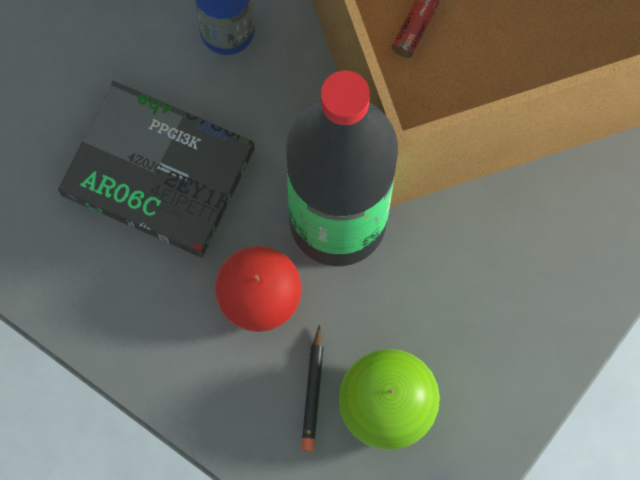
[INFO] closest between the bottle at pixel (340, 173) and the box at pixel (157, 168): the bottle
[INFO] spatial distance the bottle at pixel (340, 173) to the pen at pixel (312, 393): 0.8 feet
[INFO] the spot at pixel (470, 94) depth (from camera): 4.7 feet
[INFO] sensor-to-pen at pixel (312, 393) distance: 4.5 feet
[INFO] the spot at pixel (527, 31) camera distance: 4.8 feet
